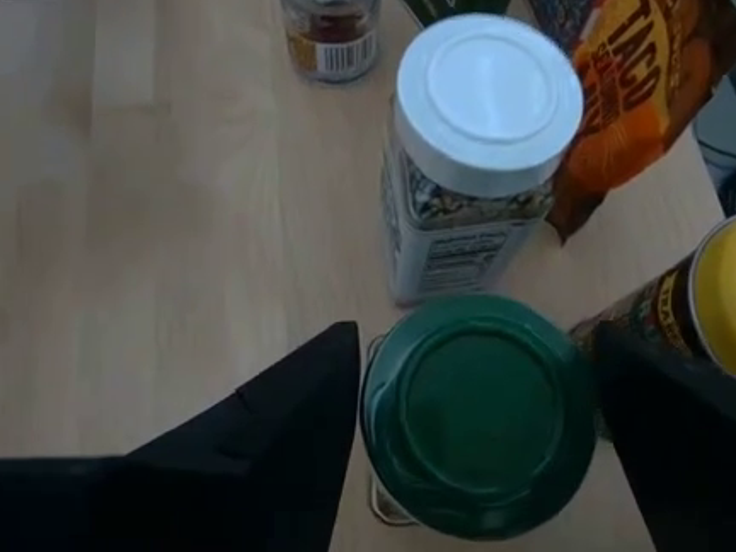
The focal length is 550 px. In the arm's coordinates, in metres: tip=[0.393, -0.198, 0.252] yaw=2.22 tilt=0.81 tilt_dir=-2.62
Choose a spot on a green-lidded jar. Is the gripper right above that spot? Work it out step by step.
Green-lidded jar: at (477, 416)
Where the gripper would land: (481, 340)
Error right in the image ≈ -0.006 m
Error up in the image ≈ -0.018 m
Image right, in the arm's axes = (cos(yaw), sin(yaw)) = (cos(2.22), sin(2.22)) = (-0.605, 0.797)
Image up, in the arm's axes = (-sin(yaw), cos(yaw)) = (-0.797, -0.605)
Move = error right × image right + error up × image up = -0.006 × (-0.605, 0.797) + (-0.018) × (-0.797, -0.605) = (0.018, 0.006) m
New position = tip + move = (0.393, -0.198) + (0.018, 0.006) = (0.411, -0.192) m
Length of the move = √(0.018² + 0.006²) = 0.019 m
Lined up (within 0.02 m)? 0.019 < 0.02, so yes
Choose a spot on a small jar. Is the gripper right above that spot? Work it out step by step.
Small jar: at (331, 7)
Where the gripper would land: (481, 340)
Error right in the image ≈ -0.042 m
Error up in the image ≈ 0.143 m
Image right, in the arm's axes = (cos(yaw), sin(yaw)) = (cos(2.22), sin(2.22)) = (-0.605, 0.797)
Image up, in the arm's axes = (-sin(yaw), cos(yaw)) = (-0.797, -0.605)
Move = error right × image right + error up × image up = -0.042 × (-0.605, 0.797) + 0.143 × (-0.797, -0.605) = (-0.089, -0.120) m
New position = tip + move = (0.393, -0.198) + (-0.089, -0.120) = (0.304, -0.318) m
Length of the move = √((-0.089)² + (-0.120)²) = 0.149 m
Lined up (within 0.02 m)? 0.149 ≥ 0.02, so no
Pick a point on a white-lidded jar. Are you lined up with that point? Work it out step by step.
White-lidded jar: at (486, 109)
Where the gripper would land: (481, 340)
Error right in the image ≈ 0.003 m
Error up in the image ≈ 0.055 m
Image right, in the arm's axes = (cos(yaw), sin(yaw)) = (cos(2.22), sin(2.22)) = (-0.605, 0.797)
Image up, in the arm's axes = (-sin(yaw), cos(yaw)) = (-0.797, -0.605)
Move = error right × image right + error up × image up = 0.003 × (-0.605, 0.797) + 0.055 × (-0.797, -0.605) = (-0.046, -0.031) m
New position = tip + move = (0.393, -0.198) + (-0.046, -0.031) = (0.347, -0.229) m
Length of the move = √((-0.046)² + (-0.031)²) = 0.055 m
Lined up (within 0.02 m)? 0.055 ≥ 0.02, so no
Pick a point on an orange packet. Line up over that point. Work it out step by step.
Orange packet: at (646, 57)
Where the gripper would land: (481, 340)
Error right in the image ≈ 0.060 m
Error up in the image ≈ 0.097 m
Image right, in the arm's axes = (cos(yaw), sin(yaw)) = (cos(2.22), sin(2.22)) = (-0.605, 0.797)
Image up, in the arm's axes = (-sin(yaw), cos(yaw)) = (-0.797, -0.605)
Move = error right × image right + error up × image up = 0.060 × (-0.605, 0.797) + 0.097 × (-0.797, -0.605) = (-0.114, -0.011) m
New position = tip + move = (0.393, -0.198) + (-0.114, -0.011) = (0.279, -0.209) m
Length of the move = √((-0.114)² + (-0.011)²) = 0.115 m
Lined up before the move (within 0.02 m)? 0.115 ≥ 0.02, so no
